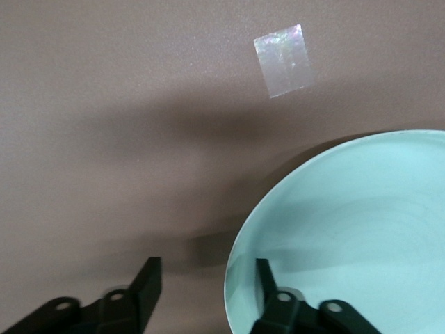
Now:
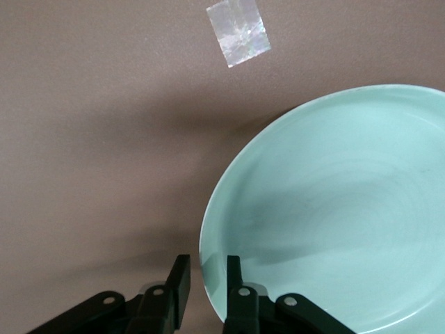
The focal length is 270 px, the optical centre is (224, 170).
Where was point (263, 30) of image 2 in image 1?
[307, 65]
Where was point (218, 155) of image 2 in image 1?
[250, 182]
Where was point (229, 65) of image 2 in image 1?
[270, 96]
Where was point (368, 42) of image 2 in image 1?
[411, 84]
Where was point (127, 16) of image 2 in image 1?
[175, 41]
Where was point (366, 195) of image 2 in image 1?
[393, 232]
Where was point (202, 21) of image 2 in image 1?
[248, 52]
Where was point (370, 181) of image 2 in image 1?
[399, 218]
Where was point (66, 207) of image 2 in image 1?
[93, 220]
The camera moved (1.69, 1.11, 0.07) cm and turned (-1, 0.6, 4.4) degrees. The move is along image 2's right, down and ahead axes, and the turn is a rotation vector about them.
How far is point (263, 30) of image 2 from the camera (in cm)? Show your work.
Same point in image 1: (307, 65)
Lens distortion: small
Corrected for the turn = (307, 65) rotated by (1, -0.6, -4.4) degrees = (296, 54)
Disparity in x = 296 − 263 = 33 px
Pixels from centre = 296 − 224 = 72 px
Depth = (focal length × move right − pixels from centre × move ahead) / disparity = (270 × 1.69 − 72 × 0.07) / 33 = (456.3 − 5.04) / 33 = 451.26 / 33 = 13.7 cm
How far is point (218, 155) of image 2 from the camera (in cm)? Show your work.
Same point in image 1: (250, 182)
Lens distortion: small
Corrected for the turn = (250, 182) rotated by (1, -0.6, -4.4) degrees = (248, 175)
Disparity in x = 248 − 218 = 30 px
Pixels from centre = 248 − 224 = 24 px
Depth = (focal length × move right − pixels from centre × move ahead) / disparity = (270 × 1.69 − 24 × 0.07) / 30 = (456.3 − 1.68) / 30 = 454.62 / 30 = 15.2 cm
